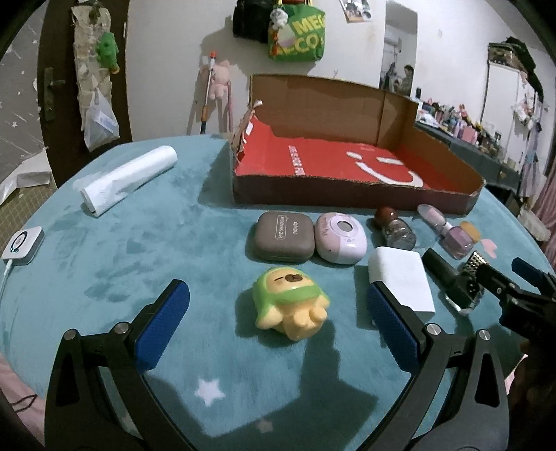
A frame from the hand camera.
From the lens, the purple nail polish bottle at (455, 236) is about 7.1 inches away.
Looking through the camera, the surface at (255, 59) is about 40.3 inches away.
The z-distance from the camera to the red floor at (348, 162) is 13.3 inches.
